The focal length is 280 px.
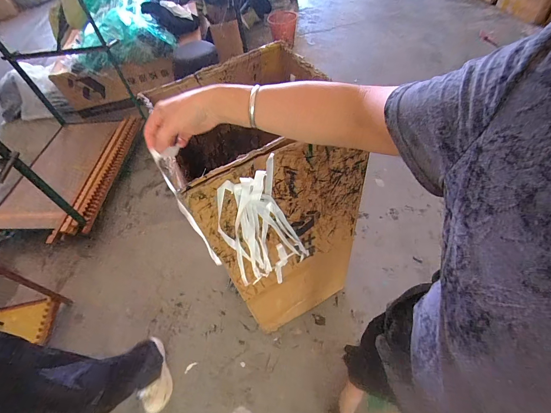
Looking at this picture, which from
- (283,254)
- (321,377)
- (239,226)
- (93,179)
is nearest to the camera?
(239,226)

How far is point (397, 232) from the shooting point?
1520mm

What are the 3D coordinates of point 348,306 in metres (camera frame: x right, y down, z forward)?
(0.323, 0.440, 1.284)

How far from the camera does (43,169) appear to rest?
2.001m

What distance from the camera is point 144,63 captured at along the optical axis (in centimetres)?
201.7

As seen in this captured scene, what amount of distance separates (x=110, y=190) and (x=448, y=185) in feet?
6.126

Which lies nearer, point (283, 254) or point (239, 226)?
point (239, 226)

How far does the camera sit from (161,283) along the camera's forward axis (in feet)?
5.120

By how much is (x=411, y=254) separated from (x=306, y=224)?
91.6 centimetres

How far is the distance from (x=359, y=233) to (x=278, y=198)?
3.198 feet

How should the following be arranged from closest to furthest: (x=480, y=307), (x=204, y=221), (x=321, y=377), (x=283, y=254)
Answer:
1. (x=480, y=307)
2. (x=204, y=221)
3. (x=283, y=254)
4. (x=321, y=377)

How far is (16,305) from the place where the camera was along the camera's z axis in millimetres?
1372

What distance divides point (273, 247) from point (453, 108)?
0.609 meters

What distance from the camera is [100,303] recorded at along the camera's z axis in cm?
152.4

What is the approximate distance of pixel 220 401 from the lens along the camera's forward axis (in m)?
1.137

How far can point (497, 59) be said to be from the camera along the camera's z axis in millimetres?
211

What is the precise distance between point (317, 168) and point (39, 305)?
5.231 feet

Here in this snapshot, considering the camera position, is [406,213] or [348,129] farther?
[406,213]

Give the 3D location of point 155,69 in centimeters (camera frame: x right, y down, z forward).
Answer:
(-90.3, -103.9, 207.9)

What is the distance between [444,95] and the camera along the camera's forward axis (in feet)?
0.806

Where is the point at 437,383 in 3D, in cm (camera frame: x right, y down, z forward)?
(16.9, 18.5, 31.0)

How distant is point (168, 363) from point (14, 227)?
122.9cm
